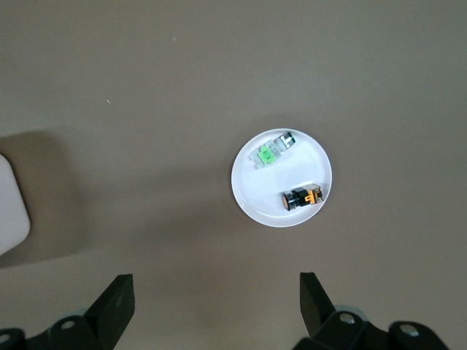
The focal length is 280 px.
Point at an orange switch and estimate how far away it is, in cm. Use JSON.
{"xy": [303, 198], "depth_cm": 50.9}
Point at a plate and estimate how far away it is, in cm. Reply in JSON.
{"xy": [252, 192], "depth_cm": 54.3}
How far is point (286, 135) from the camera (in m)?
0.50
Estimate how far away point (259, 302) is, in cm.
58.3
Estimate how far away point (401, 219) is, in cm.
54.5
